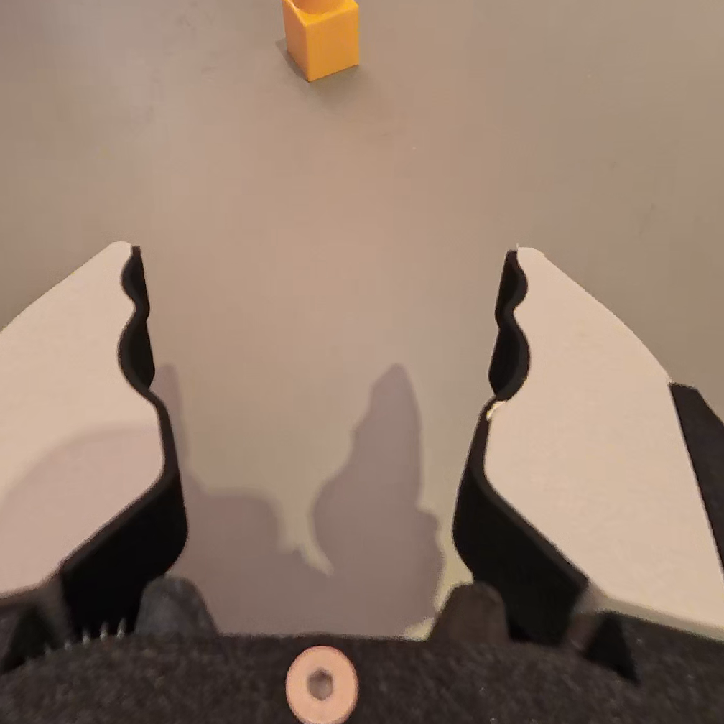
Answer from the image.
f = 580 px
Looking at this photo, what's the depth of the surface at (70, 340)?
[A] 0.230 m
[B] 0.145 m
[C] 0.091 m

C

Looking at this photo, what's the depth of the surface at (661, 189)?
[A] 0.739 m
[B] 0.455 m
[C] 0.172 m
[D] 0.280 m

D

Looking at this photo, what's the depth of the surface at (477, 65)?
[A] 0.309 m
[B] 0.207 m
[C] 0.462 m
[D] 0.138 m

A

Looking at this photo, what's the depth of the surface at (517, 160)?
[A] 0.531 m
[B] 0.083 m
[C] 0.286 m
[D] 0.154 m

C

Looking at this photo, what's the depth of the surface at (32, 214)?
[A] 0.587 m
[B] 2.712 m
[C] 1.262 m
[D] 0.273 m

D

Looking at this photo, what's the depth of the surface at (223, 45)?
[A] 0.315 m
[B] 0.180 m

A

